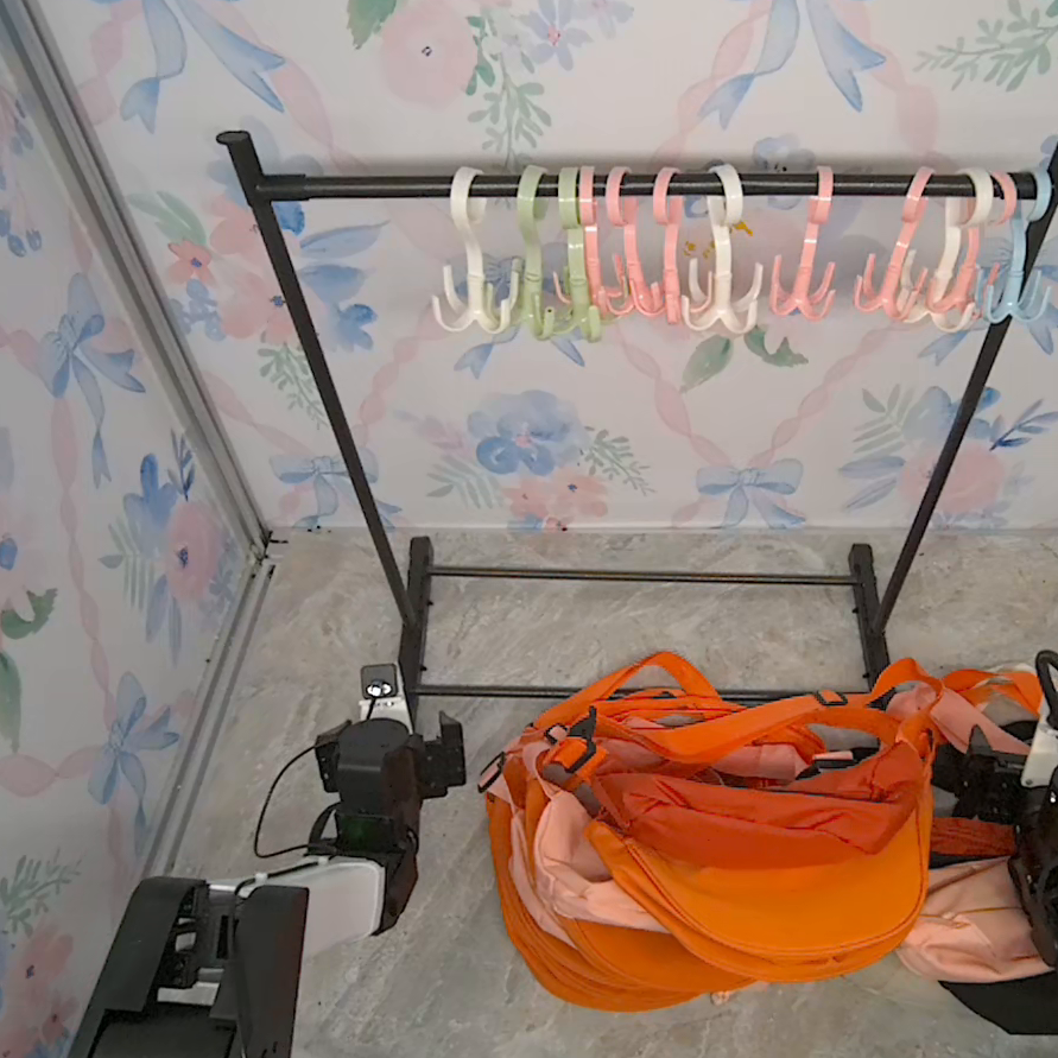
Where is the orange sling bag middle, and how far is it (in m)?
(575, 971), 0.832 m
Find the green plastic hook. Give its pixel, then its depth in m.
(533, 187), 0.665 m
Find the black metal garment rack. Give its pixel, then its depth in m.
(473, 621), 1.139 m
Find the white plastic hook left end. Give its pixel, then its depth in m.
(486, 305), 0.735 m
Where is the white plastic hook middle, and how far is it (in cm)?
(724, 191), 66.5 cm
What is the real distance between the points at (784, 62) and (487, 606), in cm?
68.5
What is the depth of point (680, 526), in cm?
126.4
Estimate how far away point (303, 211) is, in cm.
92.7
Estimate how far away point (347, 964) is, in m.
0.867
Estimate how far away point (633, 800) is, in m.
0.755
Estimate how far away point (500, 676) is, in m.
1.088
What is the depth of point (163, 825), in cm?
101.1
